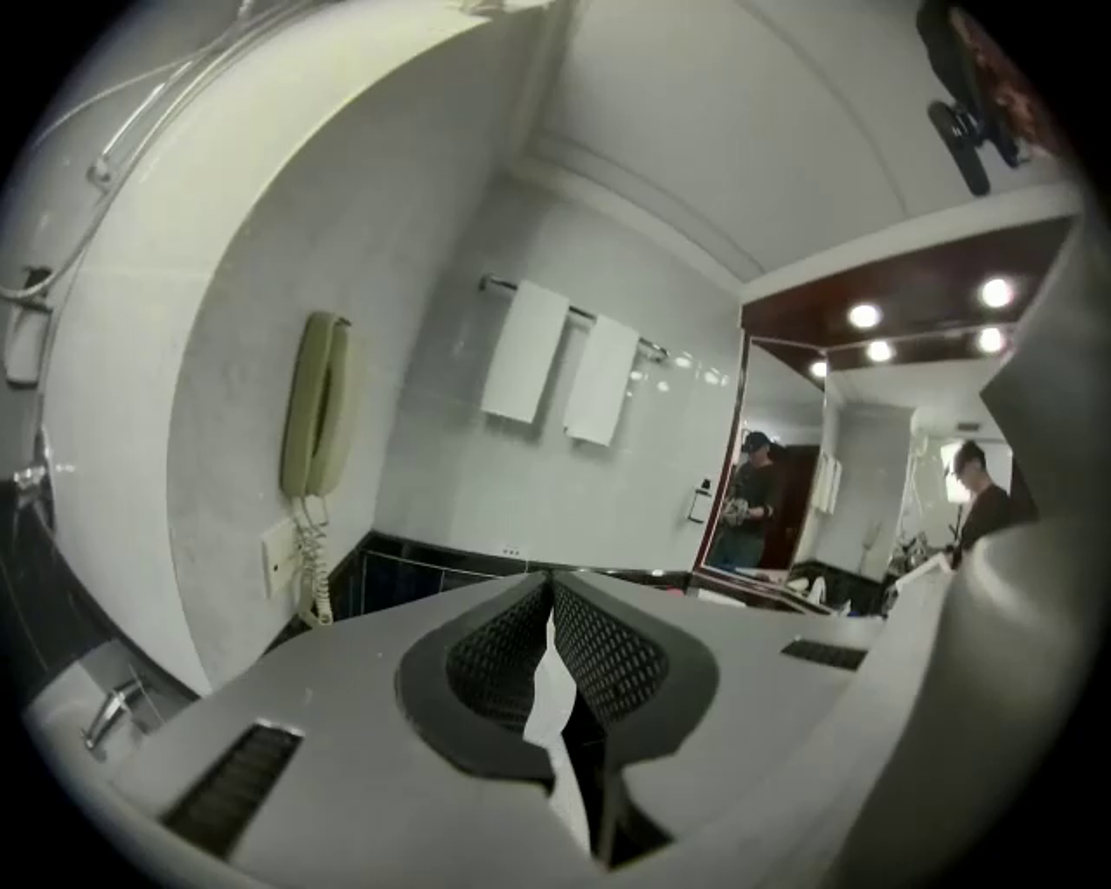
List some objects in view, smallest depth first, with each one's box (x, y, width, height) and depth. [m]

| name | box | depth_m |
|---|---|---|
| green wall telephone | [281, 313, 77, 314] | 0.240 |
| white towel | [481, 281, 88, 143] | 0.624 |
| white towel | [564, 316, 75, 130] | 0.682 |

